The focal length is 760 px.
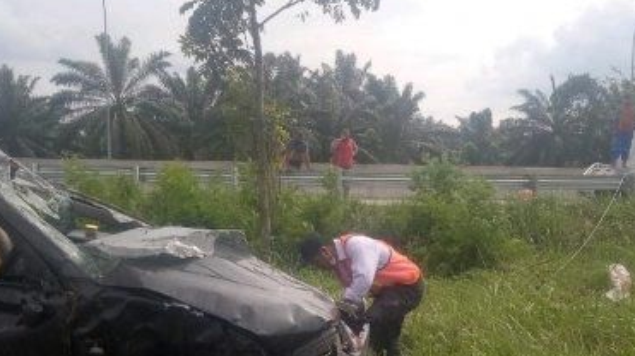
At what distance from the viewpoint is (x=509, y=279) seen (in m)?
8.31

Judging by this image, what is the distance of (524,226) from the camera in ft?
35.7

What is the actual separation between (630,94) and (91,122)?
722 inches

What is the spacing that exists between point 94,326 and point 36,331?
0.85 feet

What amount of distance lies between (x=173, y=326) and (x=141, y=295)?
19 cm

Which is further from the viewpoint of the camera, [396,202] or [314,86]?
[314,86]

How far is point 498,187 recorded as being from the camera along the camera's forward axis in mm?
12700

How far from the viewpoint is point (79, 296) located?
3.20 m

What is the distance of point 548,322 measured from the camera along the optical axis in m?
5.76

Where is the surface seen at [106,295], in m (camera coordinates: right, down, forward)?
(-0.89, 0.50, 3.19)

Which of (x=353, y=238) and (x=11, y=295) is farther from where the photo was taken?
(x=353, y=238)

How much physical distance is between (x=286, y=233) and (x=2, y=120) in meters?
20.7

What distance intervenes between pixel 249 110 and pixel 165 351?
6761 millimetres

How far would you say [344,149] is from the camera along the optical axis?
15.4m

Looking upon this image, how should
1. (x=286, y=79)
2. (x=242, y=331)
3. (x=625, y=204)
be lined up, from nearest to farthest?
1. (x=242, y=331)
2. (x=625, y=204)
3. (x=286, y=79)

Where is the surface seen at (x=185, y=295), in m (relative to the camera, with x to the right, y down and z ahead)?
(-0.56, 0.50, 3.22)

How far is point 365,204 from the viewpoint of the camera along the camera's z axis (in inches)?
444

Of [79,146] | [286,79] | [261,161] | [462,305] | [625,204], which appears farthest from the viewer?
[79,146]

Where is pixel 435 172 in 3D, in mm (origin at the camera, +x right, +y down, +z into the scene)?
(1613, -76, 10305)

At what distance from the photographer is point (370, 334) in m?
4.81

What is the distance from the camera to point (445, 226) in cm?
962

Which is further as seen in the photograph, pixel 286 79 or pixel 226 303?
pixel 286 79

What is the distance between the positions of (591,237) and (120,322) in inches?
346
